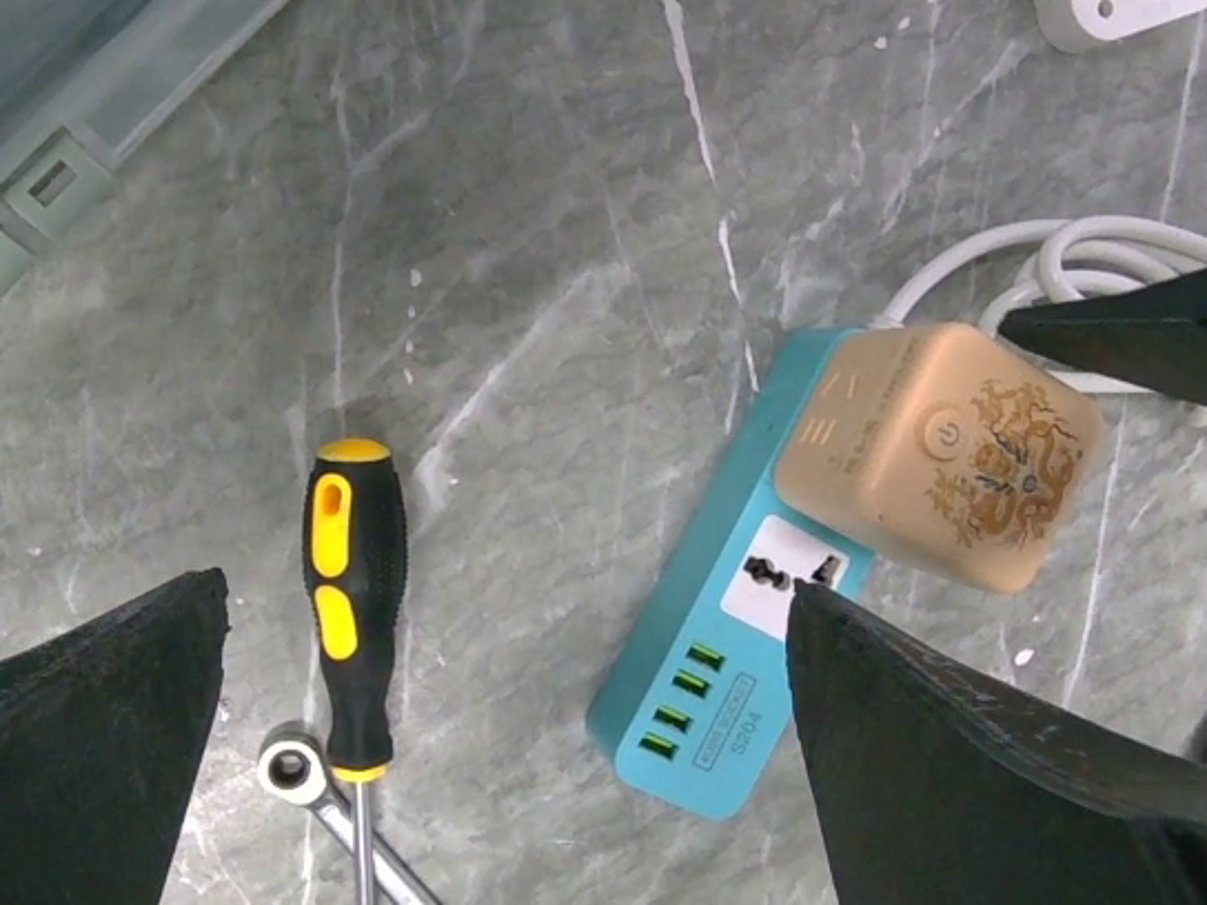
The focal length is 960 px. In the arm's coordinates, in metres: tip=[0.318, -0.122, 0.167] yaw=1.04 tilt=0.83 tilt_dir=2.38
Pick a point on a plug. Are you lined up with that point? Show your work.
Plug: pixel (937, 455)
Where the gripper would land if lowered vertically: (405, 498)
Offset right in the picture ≈ 0.121 m
Offset up in the picture ≈ 0.019 m
Picture right, in the arm's axes = (cos(yaw), sin(yaw)) = (cos(1.04), sin(1.04)) = (0.506, 0.862)
Picture up, in the arm's axes = (-sin(yaw), cos(yaw)) = (-0.862, 0.506)
Move = offset right * picture right + offset up * picture up = 0.121 * (0.506, 0.862) + 0.019 * (-0.862, 0.506) = (0.045, 0.114) m
Goal = tip + move = (0.318, -0.122) + (0.045, 0.114) = (0.363, -0.008) m
Length of the move = sqrt(0.045^2 + 0.114^2) = 0.123 m
Lined up (within 0.02 m)? 0.123 >= 0.02, so no
